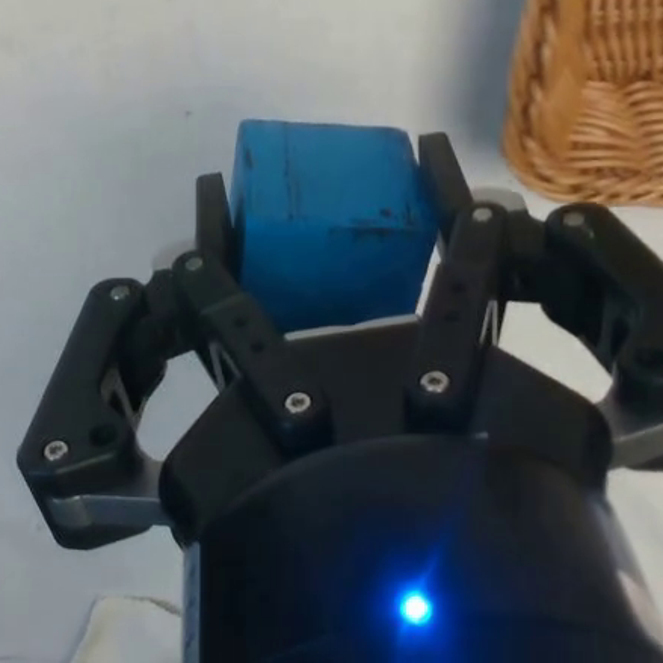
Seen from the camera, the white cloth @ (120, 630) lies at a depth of 70 cm.
